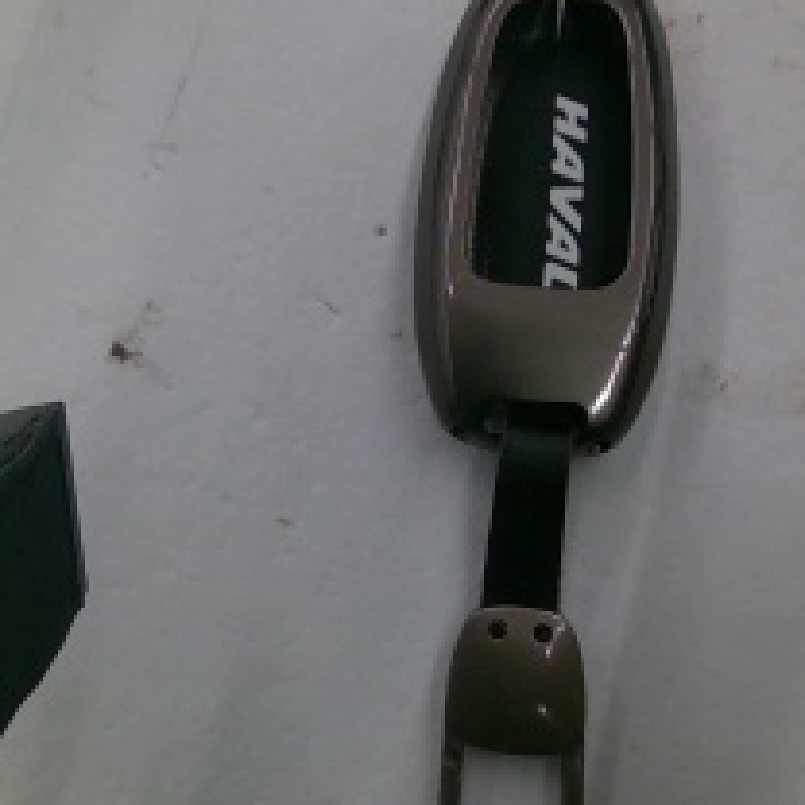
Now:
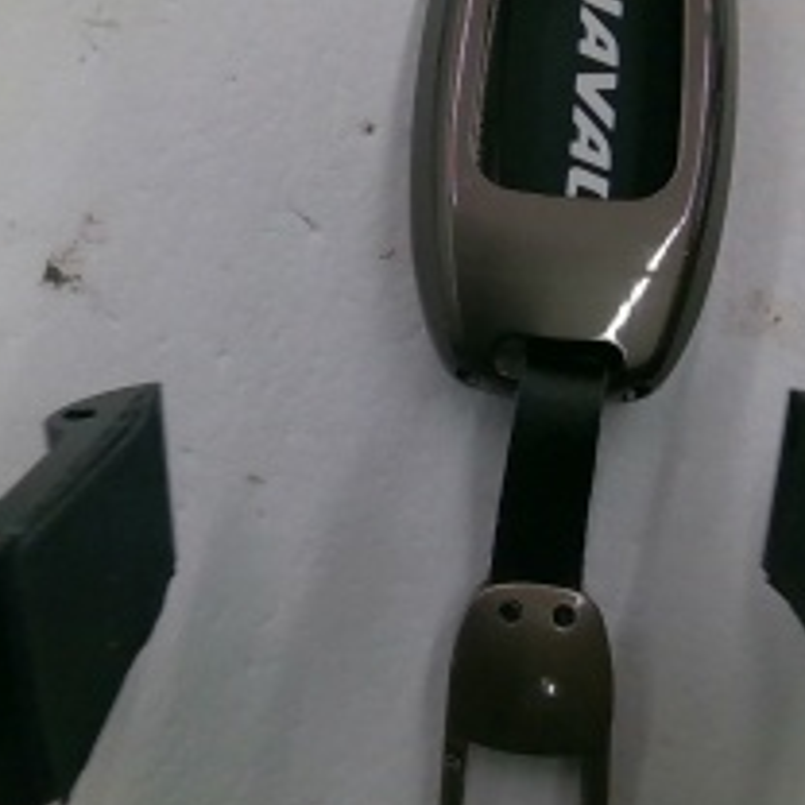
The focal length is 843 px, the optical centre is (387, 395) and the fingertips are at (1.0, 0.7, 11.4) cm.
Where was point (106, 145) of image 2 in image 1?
[164, 245]
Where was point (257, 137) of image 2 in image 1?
[289, 238]
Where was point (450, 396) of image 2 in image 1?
[449, 451]
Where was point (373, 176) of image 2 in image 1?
[385, 270]
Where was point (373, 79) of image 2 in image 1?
[385, 191]
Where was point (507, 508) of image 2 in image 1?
[494, 544]
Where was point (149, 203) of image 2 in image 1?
[199, 292]
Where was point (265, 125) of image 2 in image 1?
[295, 229]
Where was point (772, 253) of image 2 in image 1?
[717, 332]
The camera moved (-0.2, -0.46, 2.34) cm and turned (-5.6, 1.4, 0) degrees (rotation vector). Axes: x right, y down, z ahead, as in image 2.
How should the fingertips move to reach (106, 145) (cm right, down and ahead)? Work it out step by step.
Match in image 1: (164, 245)
Lens distortion: small
Without the rotation = (164, 245) rotated by (5.6, -1.4, 0) degrees = (136, 157)
Parallax in x = 136 - 106 = 30 px
Pixels from centre = 136 - 387 = -251 px
Depth = (focal length * move right - pixels from centre * move ahead) / parallax = (843 * (-0.2) - (-251) * 2.34) / 30 = (-168.6 - (-587.34)) / 30 = 418.74 / 30 = 14.0 cm
Right of the camera = (x - centre x) * depth / focal length = (106 - 387) * 14.0 / 843 = -4.7 cm
Down from the camera = (y - centre y) * depth / focal length = (145 - 395) * 14.0 / 843 = -4.2 cm
From the fingertips = (right, down, depth) - fingertips = (-4.7, -4.2, 14.0) - (1.0, 0.7, 11.4) = (-5.7, -4.9, 2.6) cm
Between the fingers? no
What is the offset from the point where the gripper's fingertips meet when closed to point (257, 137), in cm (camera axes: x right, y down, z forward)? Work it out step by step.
Match in image 1: (289, 238)
Lens distortion: small, but the shift is too small to rely on once the turn is undone
Depth by eye ≈ 12.9 cm
Right of the camera = (x - centre x) * depth / focal length = (257 - 387) * 12.9 / 843 = -2.0 cm
Down from the camera = (y - centre y) * depth / focal length = (137 - 395) * 12.9 / 843 = -3.9 cm
From the fingertips = (right, down, depth) - fingertips = (-2.0, -3.9, 12.9) - (1.0, 0.7, 11.4) = (-3.0, -4.6, 1.5) cm
Between the fingers? no
